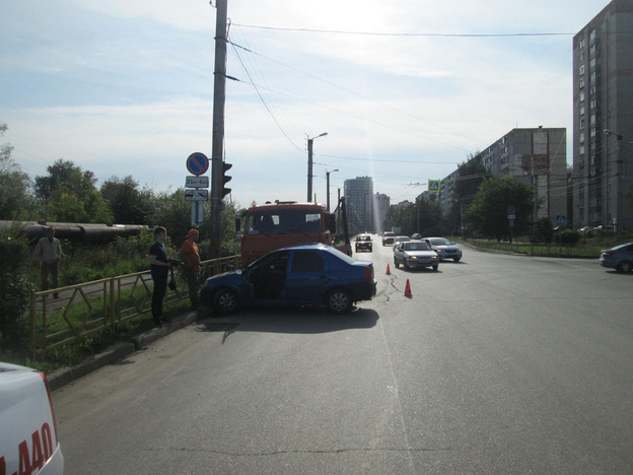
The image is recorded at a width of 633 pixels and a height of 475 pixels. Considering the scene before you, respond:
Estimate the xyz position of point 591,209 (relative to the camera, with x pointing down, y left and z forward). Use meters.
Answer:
(-4.11, -40.63, 72.81)

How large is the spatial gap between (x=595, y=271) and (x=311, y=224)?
48.3ft

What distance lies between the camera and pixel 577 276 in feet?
61.5

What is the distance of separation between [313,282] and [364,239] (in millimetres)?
40774

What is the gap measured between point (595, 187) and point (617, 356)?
7403 centimetres

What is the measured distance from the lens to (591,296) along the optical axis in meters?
13.0

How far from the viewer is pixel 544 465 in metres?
3.58

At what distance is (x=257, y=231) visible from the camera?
45.2 feet

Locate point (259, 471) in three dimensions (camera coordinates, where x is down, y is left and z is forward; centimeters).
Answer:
(167, 41, 353)

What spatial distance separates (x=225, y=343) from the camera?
313 inches

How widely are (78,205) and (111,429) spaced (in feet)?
97.5

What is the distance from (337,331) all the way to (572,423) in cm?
485

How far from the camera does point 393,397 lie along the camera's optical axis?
5.11m

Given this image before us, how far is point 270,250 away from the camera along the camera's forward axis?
13.4 m

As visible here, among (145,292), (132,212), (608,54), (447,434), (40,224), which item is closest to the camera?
(447,434)

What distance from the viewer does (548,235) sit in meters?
46.7

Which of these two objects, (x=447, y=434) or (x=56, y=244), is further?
(x=56, y=244)

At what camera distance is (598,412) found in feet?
15.2

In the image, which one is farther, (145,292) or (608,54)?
(608,54)

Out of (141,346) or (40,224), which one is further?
(40,224)

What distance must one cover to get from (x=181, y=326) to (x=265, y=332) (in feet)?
5.64

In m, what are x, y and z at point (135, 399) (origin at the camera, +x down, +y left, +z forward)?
(1.72, 1.92, 5.25)

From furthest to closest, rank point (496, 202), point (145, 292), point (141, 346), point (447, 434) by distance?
point (496, 202), point (145, 292), point (141, 346), point (447, 434)
